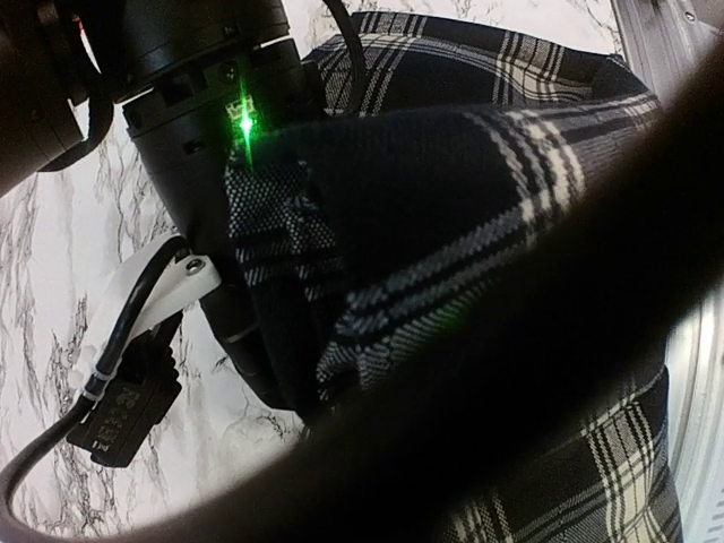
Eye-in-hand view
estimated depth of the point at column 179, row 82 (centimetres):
8
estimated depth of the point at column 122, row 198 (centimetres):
24
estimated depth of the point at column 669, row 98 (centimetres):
19
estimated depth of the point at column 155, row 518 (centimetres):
22
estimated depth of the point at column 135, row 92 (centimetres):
8
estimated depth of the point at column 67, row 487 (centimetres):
23
